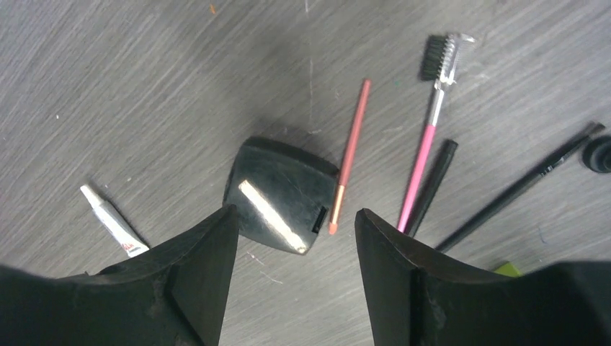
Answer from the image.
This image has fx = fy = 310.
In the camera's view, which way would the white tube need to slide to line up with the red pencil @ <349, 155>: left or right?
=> right
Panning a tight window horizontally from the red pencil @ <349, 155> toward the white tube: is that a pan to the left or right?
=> left
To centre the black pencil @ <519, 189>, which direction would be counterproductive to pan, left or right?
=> left
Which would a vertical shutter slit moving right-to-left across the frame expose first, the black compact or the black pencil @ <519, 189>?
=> the black pencil
